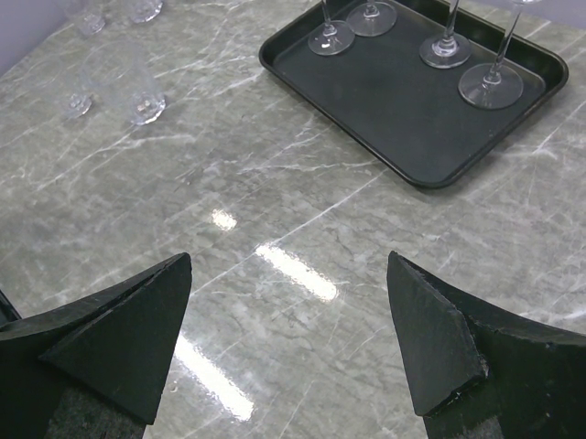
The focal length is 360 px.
how far forward along the gripper's axis is the tray seen at 399,105 relative to the finger tips
In metres, please. -> About 0.322 meters
Checking alignment with the tray seen at 399,105: does the arm go left or right? -> Right
